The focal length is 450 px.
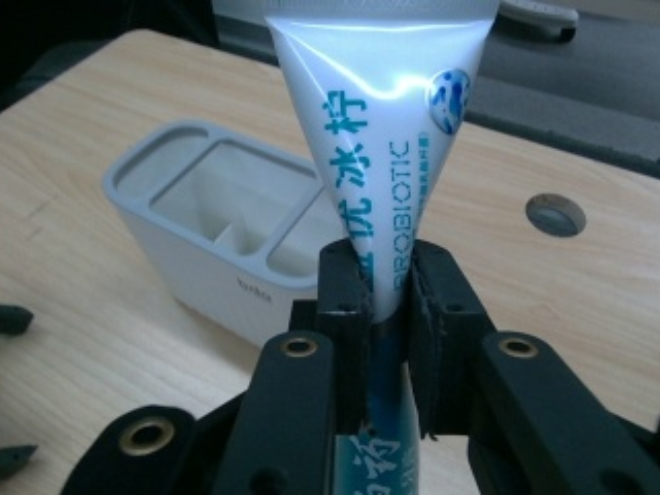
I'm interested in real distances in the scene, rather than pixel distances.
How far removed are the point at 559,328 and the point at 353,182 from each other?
0.287 meters

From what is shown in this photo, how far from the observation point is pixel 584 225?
1.205 ft

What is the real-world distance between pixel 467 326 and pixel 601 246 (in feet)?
1.124

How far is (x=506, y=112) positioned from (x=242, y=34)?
39.82 inches

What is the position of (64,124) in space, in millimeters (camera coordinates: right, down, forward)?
(-274, -127, 468)

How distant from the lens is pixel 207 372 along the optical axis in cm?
30.0

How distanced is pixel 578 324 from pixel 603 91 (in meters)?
1.468

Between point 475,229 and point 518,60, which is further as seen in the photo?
point 518,60

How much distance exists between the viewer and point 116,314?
0.328 meters

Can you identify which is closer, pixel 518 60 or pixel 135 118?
pixel 135 118

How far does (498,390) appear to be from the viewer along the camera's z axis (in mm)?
63

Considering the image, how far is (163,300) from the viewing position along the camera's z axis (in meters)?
0.334

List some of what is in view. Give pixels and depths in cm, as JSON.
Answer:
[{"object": "white toothpaste tube", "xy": [388, 112], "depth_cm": 7.7}]

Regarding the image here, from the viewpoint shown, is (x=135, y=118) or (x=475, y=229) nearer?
(x=475, y=229)

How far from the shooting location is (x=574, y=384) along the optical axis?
60 millimetres

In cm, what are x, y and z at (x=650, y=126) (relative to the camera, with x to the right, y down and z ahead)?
(98.8, -37.2, 134.3)

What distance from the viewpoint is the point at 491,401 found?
6.5 centimetres

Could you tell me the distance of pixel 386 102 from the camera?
0.251 feet
